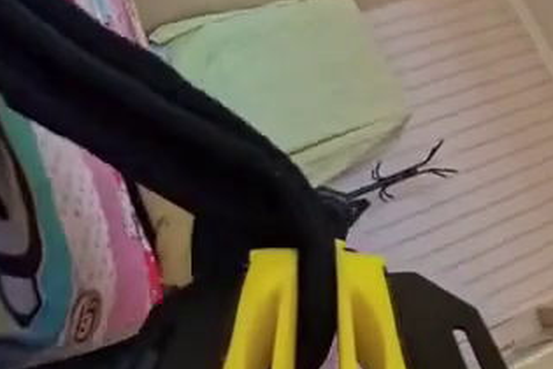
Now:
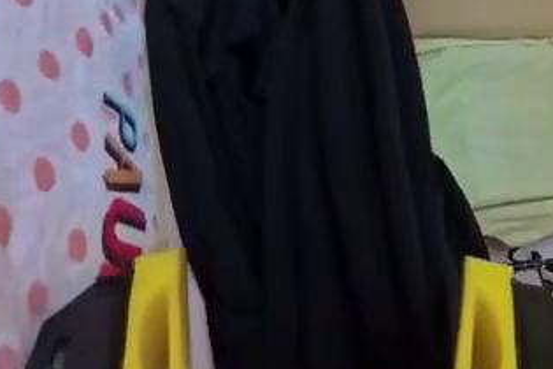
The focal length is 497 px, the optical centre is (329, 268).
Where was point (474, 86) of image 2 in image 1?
[235, 54]
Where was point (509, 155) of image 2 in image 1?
[281, 109]
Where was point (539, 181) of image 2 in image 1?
[314, 126]
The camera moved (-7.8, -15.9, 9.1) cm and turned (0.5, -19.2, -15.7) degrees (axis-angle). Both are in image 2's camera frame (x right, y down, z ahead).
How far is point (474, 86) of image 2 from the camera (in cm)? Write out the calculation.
In image 1: (235, 54)
Lens distortion: too large to triangulate
Depth ≈ 213.0 cm
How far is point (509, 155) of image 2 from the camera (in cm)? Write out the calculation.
In image 1: (281, 109)
Lens distortion: too large to triangulate
Depth ≈ 211.0 cm
